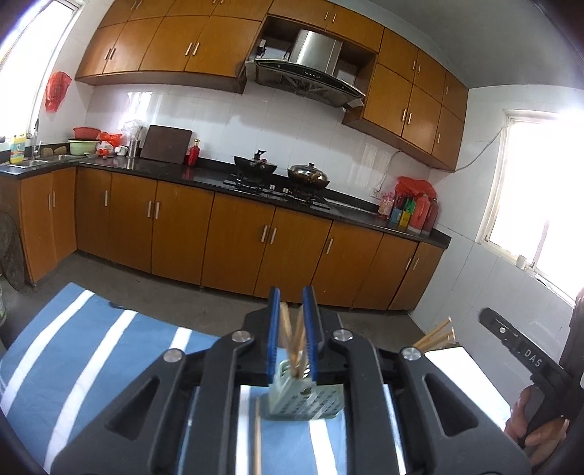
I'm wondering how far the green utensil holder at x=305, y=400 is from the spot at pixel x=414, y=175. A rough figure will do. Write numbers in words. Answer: Two hundred thirty-four centimetres.
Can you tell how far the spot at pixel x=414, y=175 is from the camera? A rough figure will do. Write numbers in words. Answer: Two hundred two centimetres.
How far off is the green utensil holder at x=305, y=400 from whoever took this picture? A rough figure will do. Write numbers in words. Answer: Twenty-six centimetres.
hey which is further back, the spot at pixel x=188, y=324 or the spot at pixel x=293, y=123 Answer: The spot at pixel x=293, y=123.
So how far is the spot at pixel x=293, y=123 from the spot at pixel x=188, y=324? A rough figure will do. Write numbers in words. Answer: One hundred sixty-nine centimetres.
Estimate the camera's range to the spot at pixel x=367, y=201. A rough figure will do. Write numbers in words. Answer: Two hundred four centimetres.
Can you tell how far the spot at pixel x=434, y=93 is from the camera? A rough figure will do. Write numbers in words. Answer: One hundred thirty-eight centimetres.
